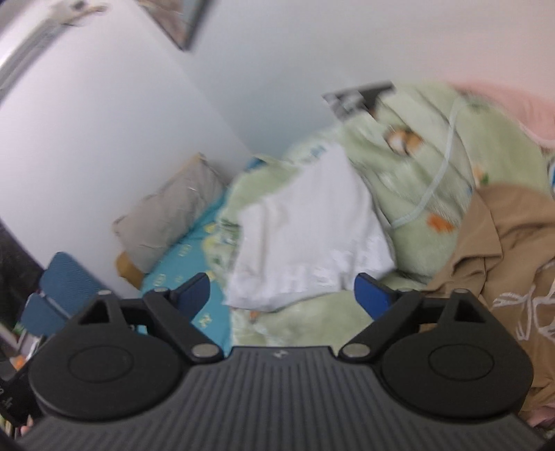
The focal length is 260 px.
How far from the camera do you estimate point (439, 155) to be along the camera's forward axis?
28.2cm

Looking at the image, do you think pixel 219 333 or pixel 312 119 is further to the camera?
pixel 312 119

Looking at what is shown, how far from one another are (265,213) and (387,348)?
0.396 metres

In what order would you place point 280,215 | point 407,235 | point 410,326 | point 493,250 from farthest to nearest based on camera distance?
point 280,215 > point 407,235 > point 493,250 > point 410,326

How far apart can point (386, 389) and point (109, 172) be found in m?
1.598

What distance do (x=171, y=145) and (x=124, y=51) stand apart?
721 millimetres

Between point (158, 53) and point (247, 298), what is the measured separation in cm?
158.4

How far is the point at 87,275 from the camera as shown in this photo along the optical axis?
122.4cm

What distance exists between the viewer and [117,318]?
65 mm

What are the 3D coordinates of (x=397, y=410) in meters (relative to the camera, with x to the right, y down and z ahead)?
(0.022, 0.038, 0.036)

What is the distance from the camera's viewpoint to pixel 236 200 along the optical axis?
1.871ft

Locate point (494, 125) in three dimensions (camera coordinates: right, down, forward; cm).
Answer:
(23.6, -10.0, 20.4)

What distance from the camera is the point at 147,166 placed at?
133.9 centimetres

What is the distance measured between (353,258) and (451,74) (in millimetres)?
458

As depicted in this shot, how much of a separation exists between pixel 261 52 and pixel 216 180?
694 millimetres

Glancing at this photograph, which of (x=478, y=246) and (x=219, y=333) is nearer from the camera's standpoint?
(x=478, y=246)

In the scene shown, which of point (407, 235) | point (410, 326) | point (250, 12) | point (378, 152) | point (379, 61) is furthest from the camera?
point (250, 12)

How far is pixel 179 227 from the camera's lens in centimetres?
124.8

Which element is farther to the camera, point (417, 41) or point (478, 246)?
point (417, 41)

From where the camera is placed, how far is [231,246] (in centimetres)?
58.8

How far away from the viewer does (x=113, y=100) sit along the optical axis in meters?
1.175

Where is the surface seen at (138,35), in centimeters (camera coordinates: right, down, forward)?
(-90.1, -112.2, 113.9)

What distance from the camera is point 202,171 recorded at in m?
1.301
